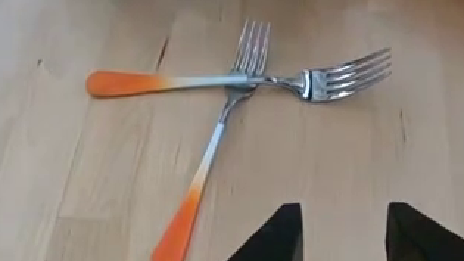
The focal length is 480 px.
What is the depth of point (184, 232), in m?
0.28
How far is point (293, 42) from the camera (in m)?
0.34
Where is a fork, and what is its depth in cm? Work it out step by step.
Location: (321, 84)
Opposite edges: (95, 96), (389, 73)
Size in pixels = sqrt((389 - 95)^2 + (96 - 73)^2) = 295 px
True size ≈ 19.7 cm
Depth = focal length * true size / size in pixels = 480 * 19.7 / 295 = 32.1 cm
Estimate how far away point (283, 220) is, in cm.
9.5
